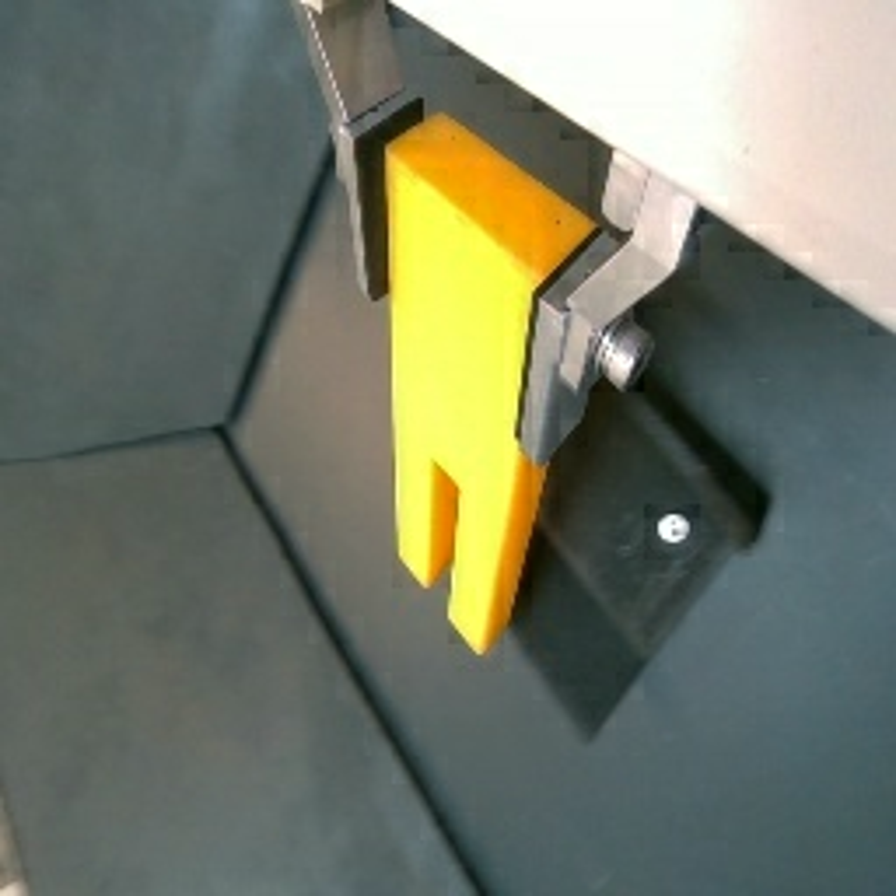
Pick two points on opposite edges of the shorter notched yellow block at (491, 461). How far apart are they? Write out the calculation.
Physical size: about 15.6 cm
Edge pixels: (491, 148), (491, 642)
Size in pixels = 642 - 148 = 494 px
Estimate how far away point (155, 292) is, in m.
0.377
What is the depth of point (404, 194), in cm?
13.5
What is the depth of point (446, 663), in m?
0.324
